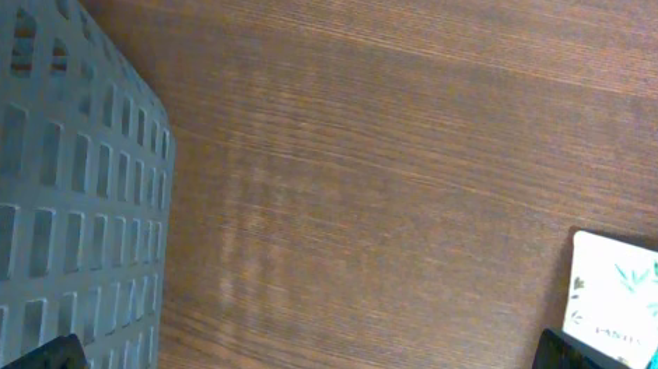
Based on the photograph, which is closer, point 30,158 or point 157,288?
point 30,158

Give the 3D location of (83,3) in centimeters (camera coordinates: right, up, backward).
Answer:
(-22.2, 16.4, -40.5)

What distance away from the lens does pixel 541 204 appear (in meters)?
0.36

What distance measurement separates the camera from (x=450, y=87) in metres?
0.37

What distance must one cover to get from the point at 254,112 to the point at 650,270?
1.061 ft

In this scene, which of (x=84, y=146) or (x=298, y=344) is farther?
(x=298, y=344)

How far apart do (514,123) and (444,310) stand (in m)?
0.16

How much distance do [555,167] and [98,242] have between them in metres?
0.33

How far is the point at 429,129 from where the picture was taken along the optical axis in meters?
0.37

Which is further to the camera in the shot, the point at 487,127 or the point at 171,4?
the point at 171,4

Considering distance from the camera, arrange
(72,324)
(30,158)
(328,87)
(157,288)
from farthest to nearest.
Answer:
(328,87), (157,288), (72,324), (30,158)

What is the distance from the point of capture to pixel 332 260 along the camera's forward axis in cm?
36.0

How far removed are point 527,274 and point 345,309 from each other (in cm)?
14.2

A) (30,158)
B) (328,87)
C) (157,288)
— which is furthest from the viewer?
(328,87)

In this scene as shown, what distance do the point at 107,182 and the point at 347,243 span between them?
18.7cm

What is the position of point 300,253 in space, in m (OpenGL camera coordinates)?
(-0.023, -0.056, -0.362)

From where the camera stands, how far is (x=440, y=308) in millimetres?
350

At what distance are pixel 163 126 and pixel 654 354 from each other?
0.39m

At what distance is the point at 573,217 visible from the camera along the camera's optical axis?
0.35 m

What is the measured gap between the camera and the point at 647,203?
351mm

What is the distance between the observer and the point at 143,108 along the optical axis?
298mm

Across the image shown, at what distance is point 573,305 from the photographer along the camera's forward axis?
1.098ft

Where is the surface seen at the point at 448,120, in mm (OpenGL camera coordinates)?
(96, 51, -370)
